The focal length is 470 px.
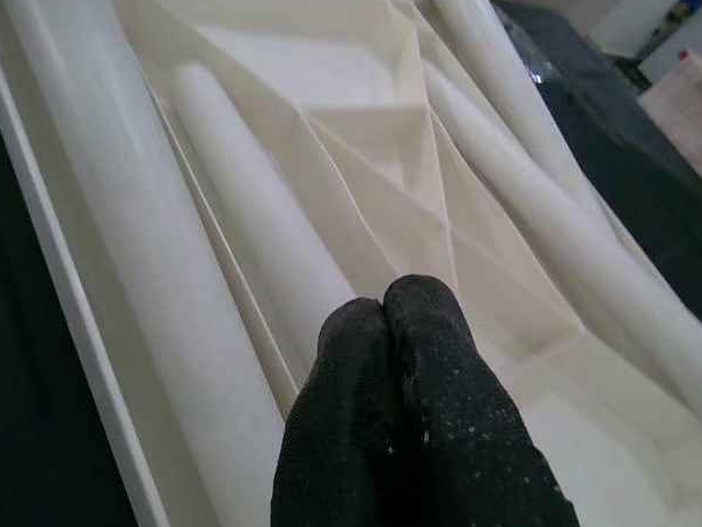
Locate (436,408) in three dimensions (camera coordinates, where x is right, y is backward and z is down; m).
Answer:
(0.011, -0.059, 0.018)

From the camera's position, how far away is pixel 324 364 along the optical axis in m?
0.069

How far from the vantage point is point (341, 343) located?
7.2 centimetres

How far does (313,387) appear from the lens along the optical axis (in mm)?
66

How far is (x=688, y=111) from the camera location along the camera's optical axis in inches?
39.53

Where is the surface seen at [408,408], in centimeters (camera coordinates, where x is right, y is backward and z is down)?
(0.8, -6.2, 1.9)

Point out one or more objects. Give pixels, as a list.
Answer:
- leg [254,231]

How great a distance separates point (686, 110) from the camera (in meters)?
1.005

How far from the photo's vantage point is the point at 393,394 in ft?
0.212

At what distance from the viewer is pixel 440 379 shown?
6.2cm

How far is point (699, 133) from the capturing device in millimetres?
998
